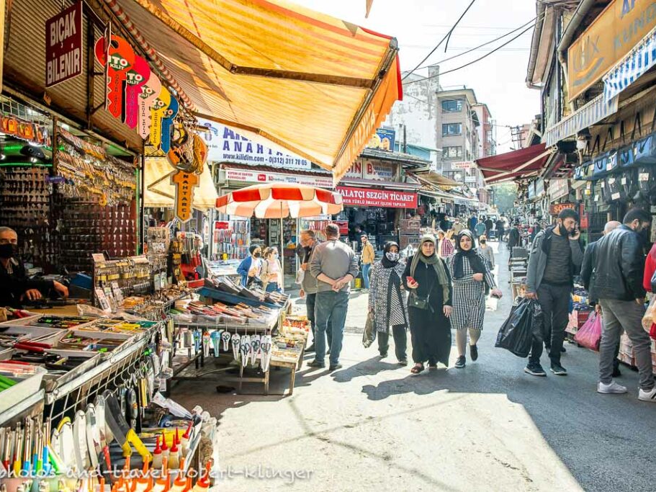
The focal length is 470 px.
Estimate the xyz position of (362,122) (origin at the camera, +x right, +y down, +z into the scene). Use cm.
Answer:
(34, -123, 465)

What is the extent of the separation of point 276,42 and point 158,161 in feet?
17.8

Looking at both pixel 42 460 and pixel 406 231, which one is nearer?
pixel 42 460

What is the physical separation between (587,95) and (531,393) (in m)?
7.34

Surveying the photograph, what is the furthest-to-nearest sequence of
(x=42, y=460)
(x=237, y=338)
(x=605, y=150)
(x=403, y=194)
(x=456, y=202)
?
(x=456, y=202) > (x=403, y=194) > (x=605, y=150) > (x=237, y=338) > (x=42, y=460)

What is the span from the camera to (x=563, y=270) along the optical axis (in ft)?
19.7

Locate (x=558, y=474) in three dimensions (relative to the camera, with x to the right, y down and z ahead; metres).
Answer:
(1.74, 1.72, 3.52)

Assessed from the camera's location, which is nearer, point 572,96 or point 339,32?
point 339,32

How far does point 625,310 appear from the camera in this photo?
204 inches

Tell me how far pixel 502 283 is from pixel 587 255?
10.7m

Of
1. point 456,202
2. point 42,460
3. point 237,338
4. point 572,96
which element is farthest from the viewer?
point 456,202

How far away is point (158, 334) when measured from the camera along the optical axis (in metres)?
4.29

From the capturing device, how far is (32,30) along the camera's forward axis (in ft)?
13.3

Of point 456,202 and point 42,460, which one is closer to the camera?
point 42,460

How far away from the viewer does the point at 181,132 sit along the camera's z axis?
6.06 m

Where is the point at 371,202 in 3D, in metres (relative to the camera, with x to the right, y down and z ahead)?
(1.88, -1.85, 19.92)

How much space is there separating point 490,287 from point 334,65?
13.6 feet

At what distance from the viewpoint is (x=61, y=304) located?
4.65 m

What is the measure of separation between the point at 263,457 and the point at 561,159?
11469 millimetres

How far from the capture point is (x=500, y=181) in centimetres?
1471

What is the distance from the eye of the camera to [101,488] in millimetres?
2294

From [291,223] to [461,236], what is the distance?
36.7 feet

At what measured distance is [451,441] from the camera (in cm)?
411
